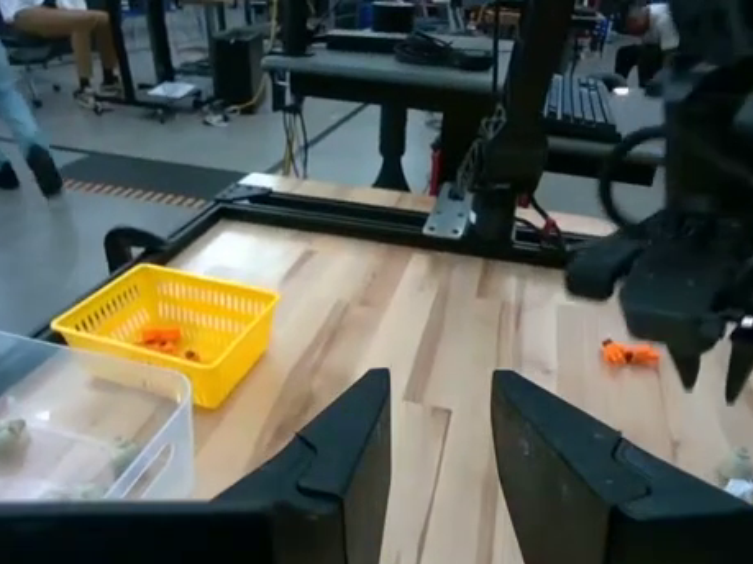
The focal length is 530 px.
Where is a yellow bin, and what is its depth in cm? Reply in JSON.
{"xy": [220, 310], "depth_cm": 49.7}
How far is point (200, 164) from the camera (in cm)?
337.4
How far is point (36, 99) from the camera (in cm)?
443.2
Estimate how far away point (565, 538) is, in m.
0.072
